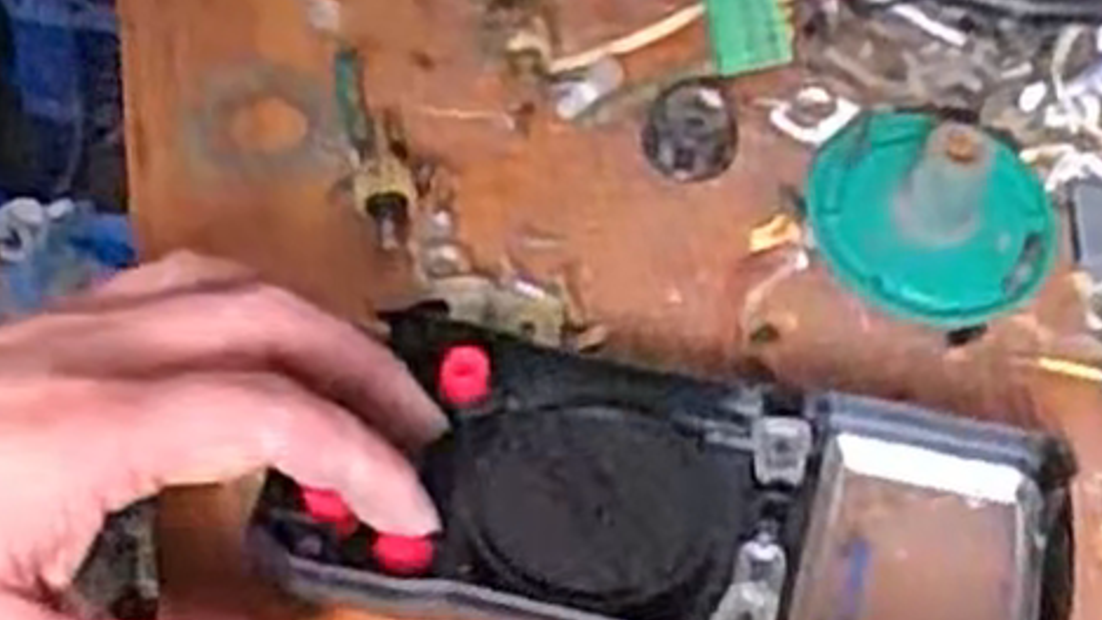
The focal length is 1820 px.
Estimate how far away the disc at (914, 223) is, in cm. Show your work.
Edge pixels: (805, 223), (1057, 223)
Actual span ≈ 6.8 cm
Span in the image = 1057 - 805 = 252 px
Depth = focal length * actual span / span in the image = 1820 * 6.8 / 252 = 49.1 cm
